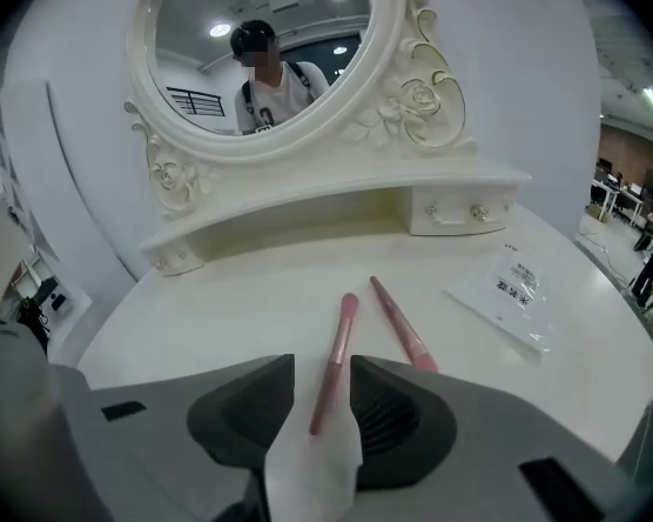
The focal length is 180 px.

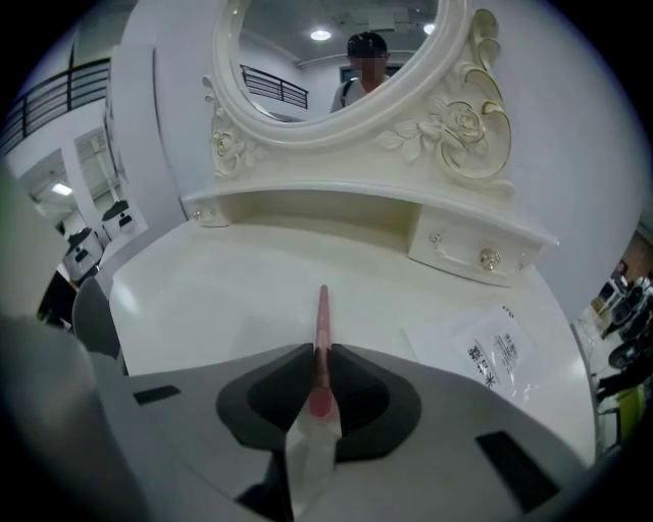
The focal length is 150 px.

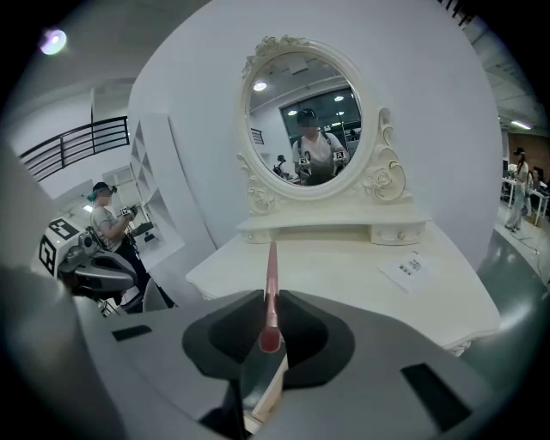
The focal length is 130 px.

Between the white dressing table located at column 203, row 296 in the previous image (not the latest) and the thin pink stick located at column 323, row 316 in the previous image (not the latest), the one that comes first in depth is the thin pink stick.
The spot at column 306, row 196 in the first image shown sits 0.221 m from the camera.
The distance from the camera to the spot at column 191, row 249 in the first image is 0.294 m.
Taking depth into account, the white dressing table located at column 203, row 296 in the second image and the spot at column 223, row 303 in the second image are 0.037 m apart.
